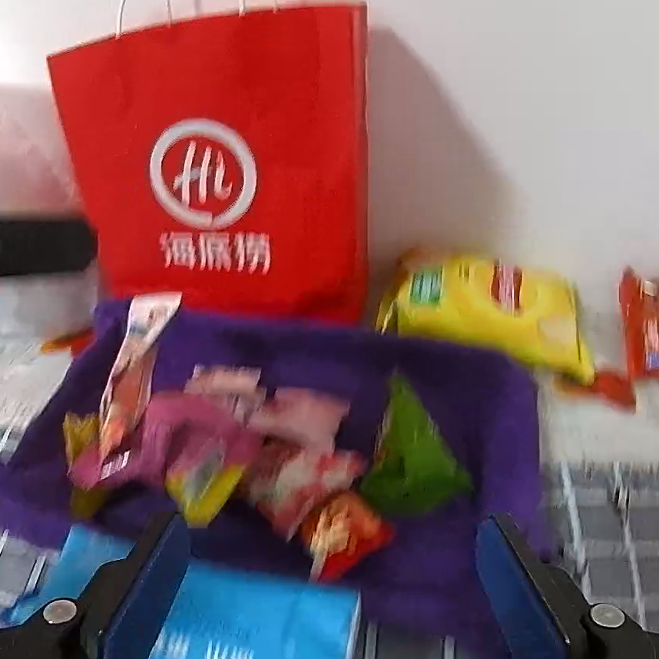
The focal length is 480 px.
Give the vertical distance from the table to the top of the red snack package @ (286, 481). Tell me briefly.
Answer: Its top is 3.3cm up.
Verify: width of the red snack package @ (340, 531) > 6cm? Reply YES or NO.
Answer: NO.
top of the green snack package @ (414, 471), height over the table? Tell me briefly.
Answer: Its top is 5.8cm up.
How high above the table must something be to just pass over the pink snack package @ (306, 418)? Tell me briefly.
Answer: Its top is 3.8cm up.
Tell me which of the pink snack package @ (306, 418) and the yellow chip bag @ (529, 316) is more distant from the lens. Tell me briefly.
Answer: The yellow chip bag is the more distant one.
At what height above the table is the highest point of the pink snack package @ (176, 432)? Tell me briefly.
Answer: Its top is 6.4cm up.
